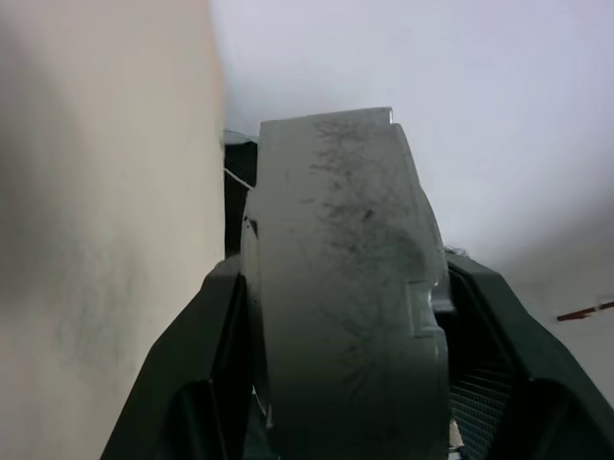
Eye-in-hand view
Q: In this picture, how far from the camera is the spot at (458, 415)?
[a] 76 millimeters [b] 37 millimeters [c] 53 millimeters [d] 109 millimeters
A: a
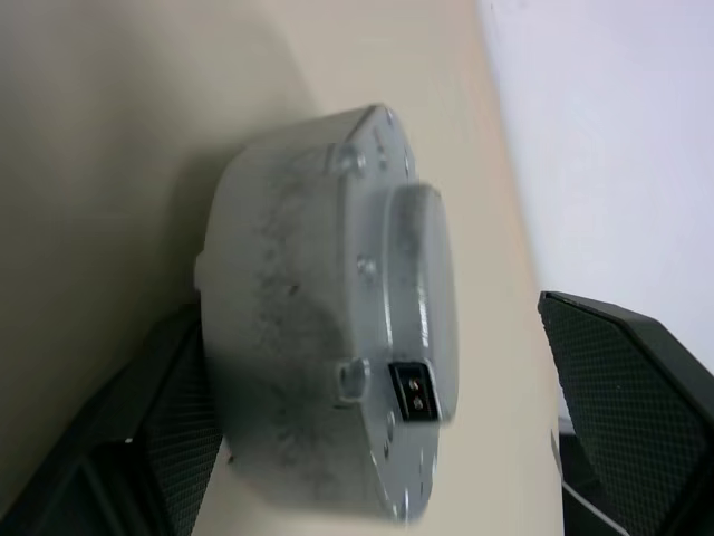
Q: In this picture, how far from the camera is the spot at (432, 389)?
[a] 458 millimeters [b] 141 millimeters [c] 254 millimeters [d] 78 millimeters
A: d
